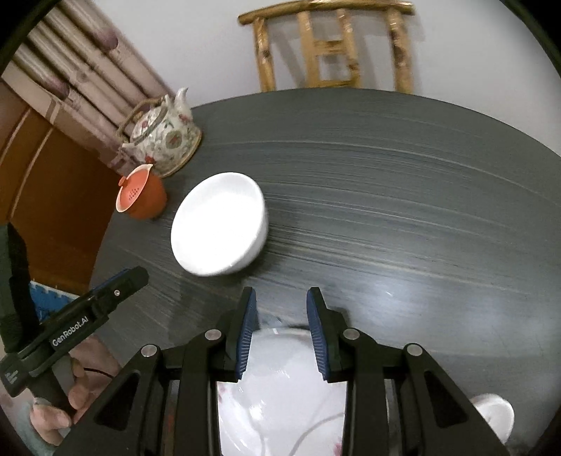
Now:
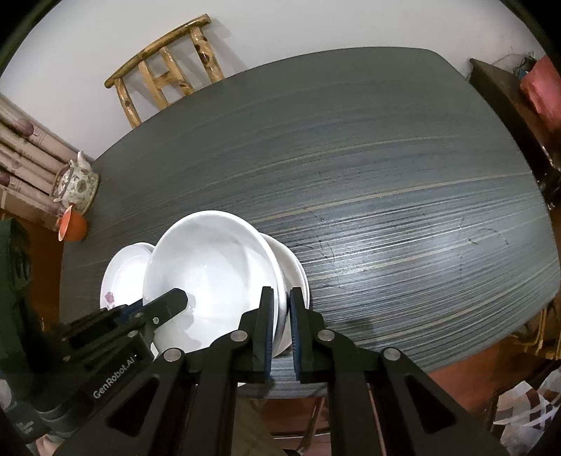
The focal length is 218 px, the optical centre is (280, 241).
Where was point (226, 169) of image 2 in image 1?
[461, 264]
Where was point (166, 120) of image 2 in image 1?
[344, 108]
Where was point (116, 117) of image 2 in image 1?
[237, 67]
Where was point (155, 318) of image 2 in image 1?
moved
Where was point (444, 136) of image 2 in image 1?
out of view
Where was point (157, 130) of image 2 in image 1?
[328, 116]
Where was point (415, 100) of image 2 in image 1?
out of view
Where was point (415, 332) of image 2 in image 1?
out of view
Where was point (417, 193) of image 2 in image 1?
out of view
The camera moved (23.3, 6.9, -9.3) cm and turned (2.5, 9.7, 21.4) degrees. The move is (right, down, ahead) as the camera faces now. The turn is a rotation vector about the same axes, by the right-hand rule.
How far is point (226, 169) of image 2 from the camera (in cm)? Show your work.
Same point in image 1: (461, 264)
Lens distortion: too large to triangulate
Estimated depth ≈ 29.1 cm
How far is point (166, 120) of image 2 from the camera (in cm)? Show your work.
Same point in image 1: (344, 108)
Lens distortion: too large to triangulate
Estimated depth ≈ 39.4 cm
